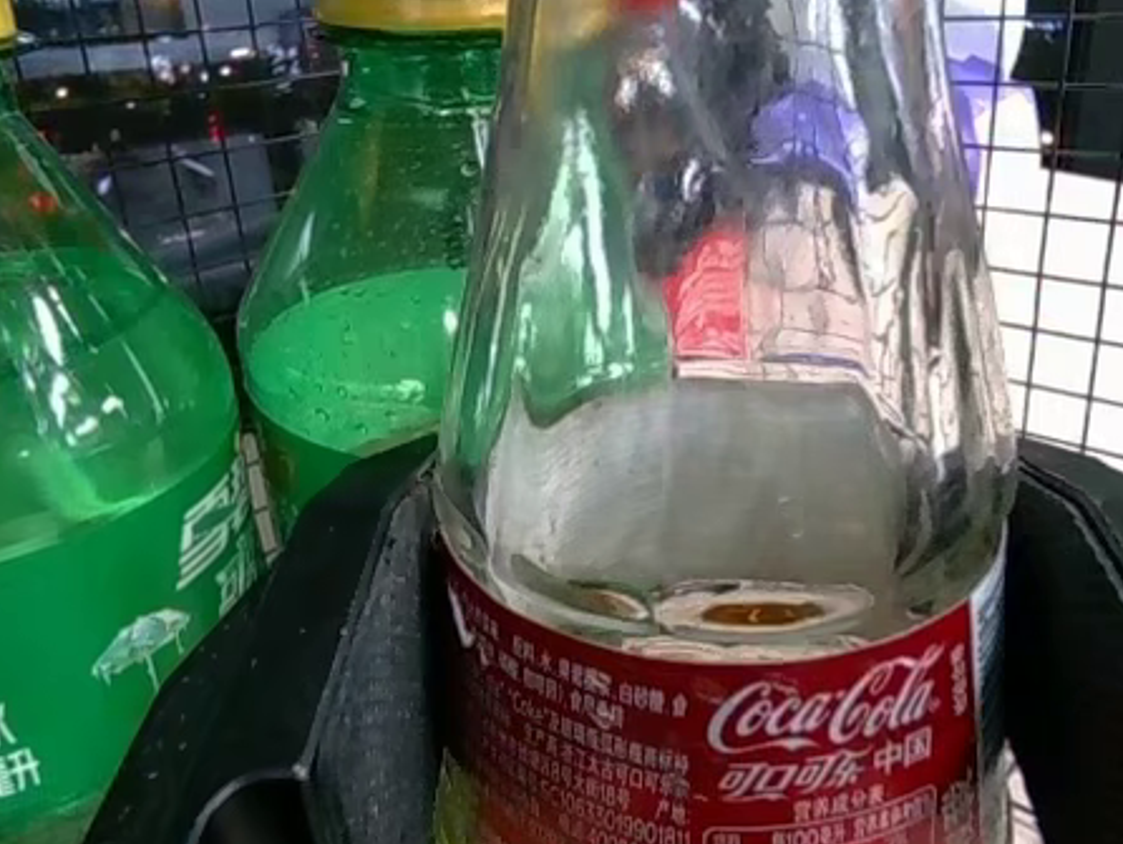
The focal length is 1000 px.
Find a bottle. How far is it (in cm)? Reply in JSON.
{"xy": [809, 719], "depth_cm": 6.6}
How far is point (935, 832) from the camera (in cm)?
7.3
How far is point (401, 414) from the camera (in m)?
0.123
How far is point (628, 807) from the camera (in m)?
0.069
